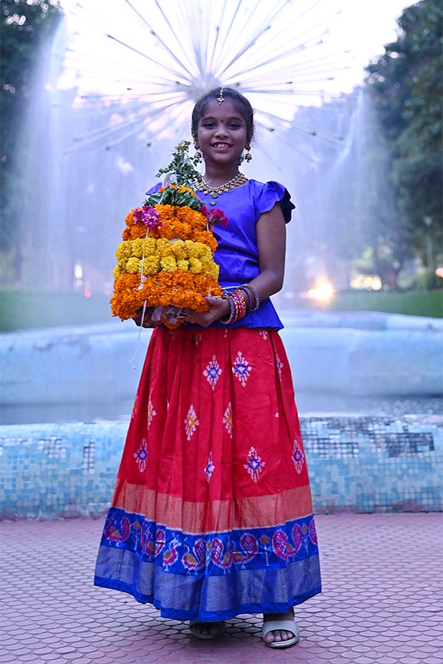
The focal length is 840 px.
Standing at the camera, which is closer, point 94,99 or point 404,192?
point 94,99

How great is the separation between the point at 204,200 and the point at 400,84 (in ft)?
78.8

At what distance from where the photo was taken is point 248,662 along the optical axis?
2.47m

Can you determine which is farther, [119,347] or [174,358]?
[119,347]

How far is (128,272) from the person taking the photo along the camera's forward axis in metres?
2.61

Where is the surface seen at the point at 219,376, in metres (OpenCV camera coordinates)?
(-0.01, 0.14, 2.69)

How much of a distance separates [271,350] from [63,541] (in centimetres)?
184

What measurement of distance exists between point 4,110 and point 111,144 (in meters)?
10.5

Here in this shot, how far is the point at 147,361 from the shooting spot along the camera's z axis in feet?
9.53

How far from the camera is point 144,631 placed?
2.80 metres

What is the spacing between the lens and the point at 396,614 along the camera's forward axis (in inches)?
115

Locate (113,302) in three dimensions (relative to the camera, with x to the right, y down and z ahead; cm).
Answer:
(-34, -9, 263)

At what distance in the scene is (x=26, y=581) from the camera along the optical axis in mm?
3436

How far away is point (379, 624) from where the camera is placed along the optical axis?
282cm

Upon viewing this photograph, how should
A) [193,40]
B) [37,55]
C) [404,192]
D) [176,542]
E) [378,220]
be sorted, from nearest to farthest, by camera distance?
[176,542] < [193,40] < [37,55] < [404,192] < [378,220]

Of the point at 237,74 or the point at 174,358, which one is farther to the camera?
the point at 237,74

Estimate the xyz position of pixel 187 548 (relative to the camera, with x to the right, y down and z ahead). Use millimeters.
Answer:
(-106, 667, 2576)

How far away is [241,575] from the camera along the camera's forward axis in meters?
2.59

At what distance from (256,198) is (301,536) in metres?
1.13

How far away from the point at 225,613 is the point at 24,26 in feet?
63.9

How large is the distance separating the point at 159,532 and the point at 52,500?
6.33ft

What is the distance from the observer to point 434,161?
2152cm

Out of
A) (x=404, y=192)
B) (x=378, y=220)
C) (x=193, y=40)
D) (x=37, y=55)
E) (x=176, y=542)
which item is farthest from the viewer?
(x=378, y=220)
